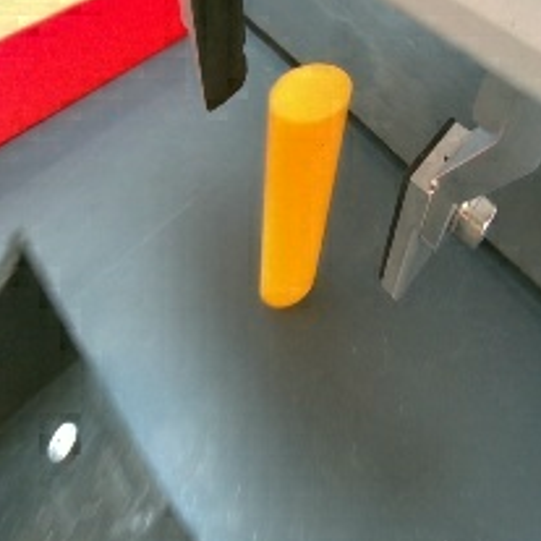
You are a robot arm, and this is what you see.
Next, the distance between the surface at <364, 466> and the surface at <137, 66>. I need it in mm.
263

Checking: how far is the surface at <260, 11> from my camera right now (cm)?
32.7

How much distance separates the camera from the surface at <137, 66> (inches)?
12.1

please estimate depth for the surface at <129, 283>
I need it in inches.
9.0

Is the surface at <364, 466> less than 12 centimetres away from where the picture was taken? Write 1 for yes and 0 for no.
0

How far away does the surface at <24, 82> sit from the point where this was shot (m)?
0.257

